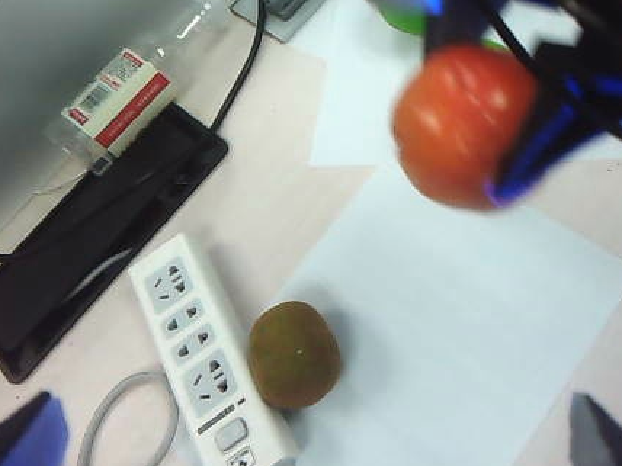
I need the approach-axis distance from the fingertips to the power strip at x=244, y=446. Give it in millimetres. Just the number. 217
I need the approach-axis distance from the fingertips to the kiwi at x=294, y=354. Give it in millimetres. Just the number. 248
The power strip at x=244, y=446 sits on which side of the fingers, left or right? left
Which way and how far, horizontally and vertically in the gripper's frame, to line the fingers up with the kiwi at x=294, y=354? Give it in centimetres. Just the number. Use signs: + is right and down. -4.7, 25.7
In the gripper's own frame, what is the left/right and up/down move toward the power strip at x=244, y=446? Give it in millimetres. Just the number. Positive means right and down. -79, 307
